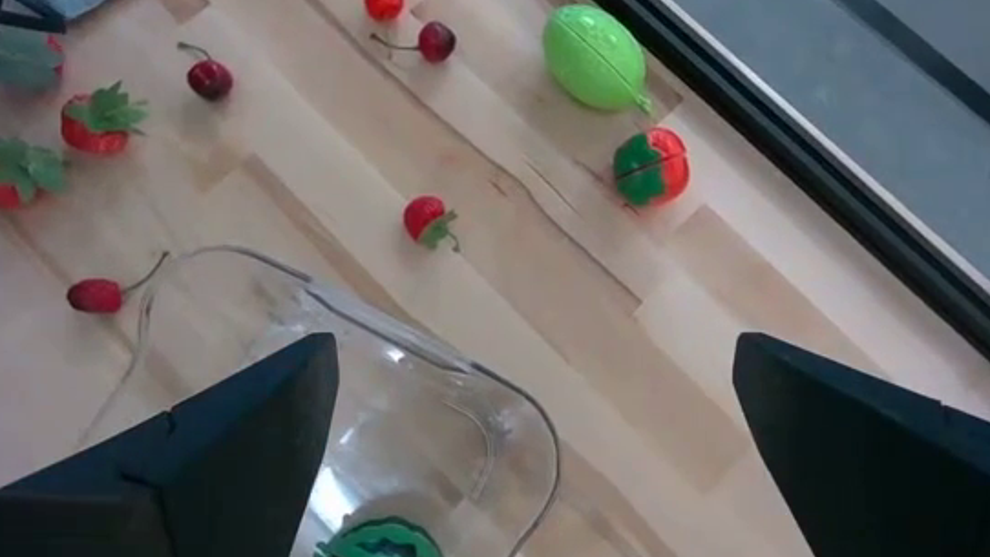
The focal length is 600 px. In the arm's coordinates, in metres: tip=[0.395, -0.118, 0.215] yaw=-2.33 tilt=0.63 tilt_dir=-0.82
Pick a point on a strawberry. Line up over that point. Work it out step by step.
Strawberry: at (101, 114)
Where the gripper would land: (496, 401)
Offset right in the image: about -0.213 m
Offset up in the image: about 0.145 m
Image right, in the arm's axes = (cos(yaw), sin(yaw)) = (cos(-2.33), sin(-2.33)) = (-0.688, -0.725)
Image up, in the arm's axes = (-sin(yaw), cos(yaw)) = (0.725, -0.688)
Move = offset right * image right + offset up * image up = -0.213 * (-0.688, -0.725) + 0.145 * (0.725, -0.688) = (0.252, 0.055) m
Goal = tip + move = (0.395, -0.118) + (0.252, 0.055) = (0.647, -0.063) m
Distance to move = sqrt(0.252^2 + 0.055^2) = 0.258 m
Lined up already (within 0.02 m)? 0.258 >= 0.02, so no
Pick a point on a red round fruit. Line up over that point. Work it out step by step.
Red round fruit: at (652, 170)
Where the gripper would land: (496, 401)
Offset right in the image: about 0.082 m
Offset up in the image: about 0.121 m
Image right, in the arm's axes = (cos(yaw), sin(yaw)) = (cos(-2.33), sin(-2.33)) = (-0.688, -0.725)
Image up, in the arm's axes = (-sin(yaw), cos(yaw)) = (0.725, -0.688)
Move = offset right * image right + offset up * image up = 0.082 * (-0.688, -0.725) + 0.121 * (0.725, -0.688) = (0.031, -0.143) m
Goal = tip + move = (0.395, -0.118) + (0.031, -0.143) = (0.426, -0.261) m
Distance to move = sqrt(0.031^2 + (-0.143)^2) = 0.146 m
Lined up already (within 0.02 m)? 0.146 >= 0.02, so no
